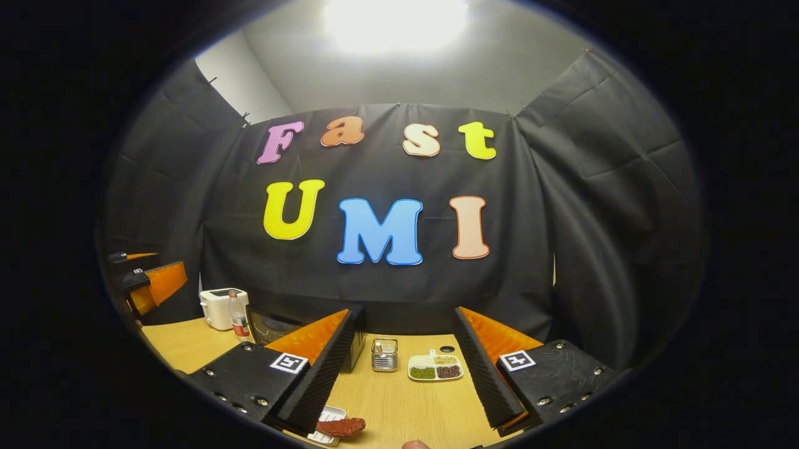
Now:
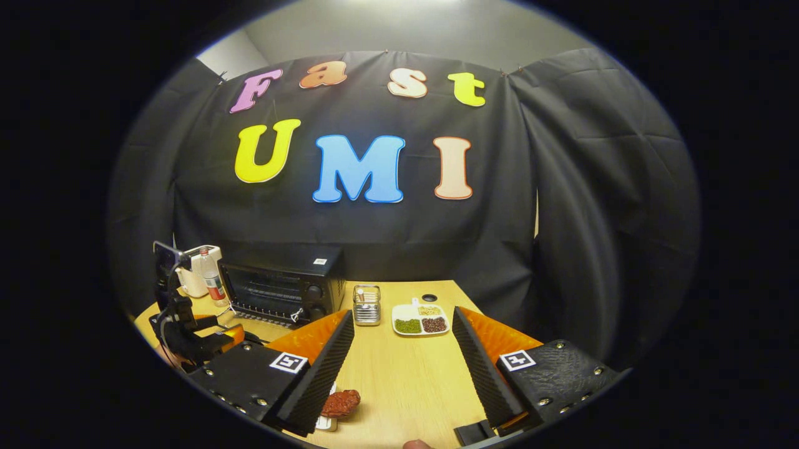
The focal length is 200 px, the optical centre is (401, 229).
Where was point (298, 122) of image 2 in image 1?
[322, 183]
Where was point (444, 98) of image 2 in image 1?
[457, 153]
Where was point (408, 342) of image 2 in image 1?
[421, 385]
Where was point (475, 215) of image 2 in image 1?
[494, 271]
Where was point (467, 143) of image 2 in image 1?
[482, 201]
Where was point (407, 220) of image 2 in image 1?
[427, 280]
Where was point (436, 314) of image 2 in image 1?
[452, 363]
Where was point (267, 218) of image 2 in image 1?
[294, 272]
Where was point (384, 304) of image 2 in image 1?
[401, 354]
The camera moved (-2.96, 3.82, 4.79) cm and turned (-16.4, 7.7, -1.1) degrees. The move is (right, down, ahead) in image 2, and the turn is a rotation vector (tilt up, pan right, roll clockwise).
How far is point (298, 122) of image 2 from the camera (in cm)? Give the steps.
Same point in image 1: (322, 183)
Lens distortion: too large to triangulate
Estimated depth ≈ 63.4 cm
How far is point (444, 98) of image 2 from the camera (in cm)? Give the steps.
Same point in image 1: (457, 153)
Lens distortion: too large to triangulate
Estimated depth ≈ 69.8 cm
